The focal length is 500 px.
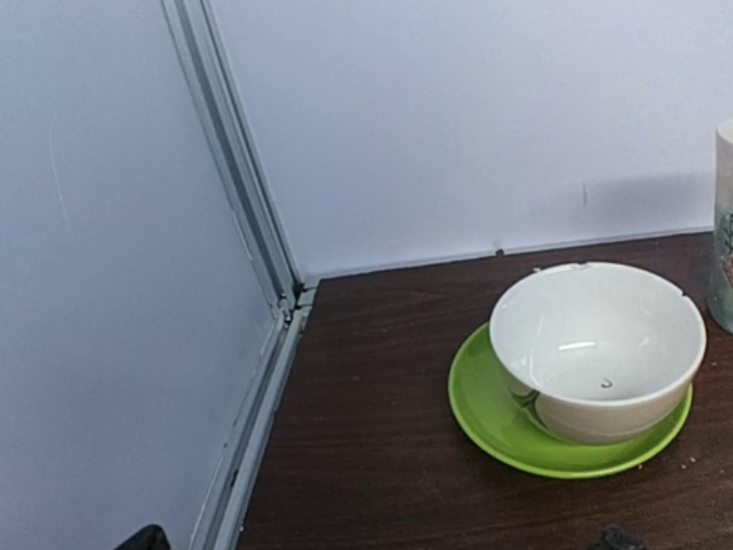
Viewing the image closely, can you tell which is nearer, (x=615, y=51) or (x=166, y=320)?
(x=166, y=320)

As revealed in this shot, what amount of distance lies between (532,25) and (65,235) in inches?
15.24

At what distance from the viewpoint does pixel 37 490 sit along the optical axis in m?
0.188

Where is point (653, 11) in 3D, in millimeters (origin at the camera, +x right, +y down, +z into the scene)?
(250, -236, 346)

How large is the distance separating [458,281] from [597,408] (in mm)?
238

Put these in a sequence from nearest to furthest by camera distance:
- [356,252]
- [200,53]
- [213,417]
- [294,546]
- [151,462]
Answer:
[294,546]
[151,462]
[213,417]
[200,53]
[356,252]

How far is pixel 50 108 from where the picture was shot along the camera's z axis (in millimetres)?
237

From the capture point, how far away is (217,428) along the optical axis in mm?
367

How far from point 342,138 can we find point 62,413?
33.3 centimetres

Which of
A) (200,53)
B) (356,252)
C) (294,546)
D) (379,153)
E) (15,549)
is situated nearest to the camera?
(15,549)

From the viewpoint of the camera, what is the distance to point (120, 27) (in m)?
0.305

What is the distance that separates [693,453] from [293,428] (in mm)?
254

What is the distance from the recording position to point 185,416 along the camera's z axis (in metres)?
0.328

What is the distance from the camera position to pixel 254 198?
18.54 inches

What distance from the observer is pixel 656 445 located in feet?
0.710

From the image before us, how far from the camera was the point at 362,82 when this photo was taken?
16.60 inches

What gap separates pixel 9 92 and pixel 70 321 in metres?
0.130

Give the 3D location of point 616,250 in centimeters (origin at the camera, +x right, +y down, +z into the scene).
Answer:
(23.5, -2.5, 42.7)

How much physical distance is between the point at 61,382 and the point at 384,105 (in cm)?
34.1

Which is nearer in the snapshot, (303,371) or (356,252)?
(303,371)

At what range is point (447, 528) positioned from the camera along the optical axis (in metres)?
0.232

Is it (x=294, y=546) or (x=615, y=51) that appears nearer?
(x=294, y=546)

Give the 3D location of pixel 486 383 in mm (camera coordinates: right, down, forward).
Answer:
(76, 68, 301)
